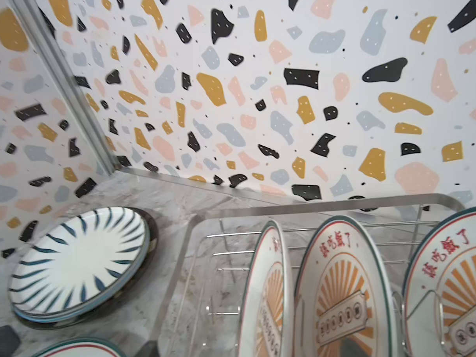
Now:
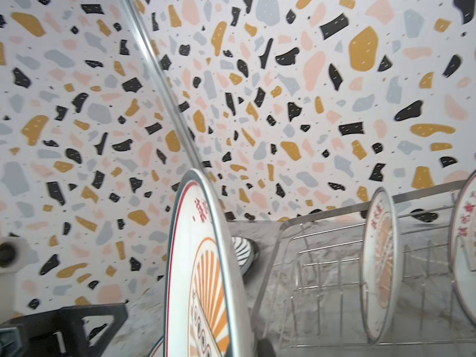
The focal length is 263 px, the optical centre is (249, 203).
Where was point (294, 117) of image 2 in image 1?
[220, 37]
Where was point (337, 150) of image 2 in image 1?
[277, 103]
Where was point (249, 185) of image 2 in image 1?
[149, 126]
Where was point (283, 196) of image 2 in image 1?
[197, 150]
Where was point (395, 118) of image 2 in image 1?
[364, 77]
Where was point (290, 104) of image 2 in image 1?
[215, 13]
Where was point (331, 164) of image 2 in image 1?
[266, 122]
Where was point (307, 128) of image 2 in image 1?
[239, 60]
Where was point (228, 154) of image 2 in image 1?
[114, 72]
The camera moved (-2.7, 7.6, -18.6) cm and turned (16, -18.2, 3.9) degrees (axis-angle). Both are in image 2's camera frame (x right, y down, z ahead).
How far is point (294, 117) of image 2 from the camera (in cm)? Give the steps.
Match in image 1: (220, 37)
Lens distortion: small, but non-square pixels can throw off triangulation
Depth: about 63.1 cm
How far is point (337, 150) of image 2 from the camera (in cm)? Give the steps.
Match in image 1: (277, 103)
Lens distortion: small, but non-square pixels can throw off triangulation
Depth: about 60.3 cm
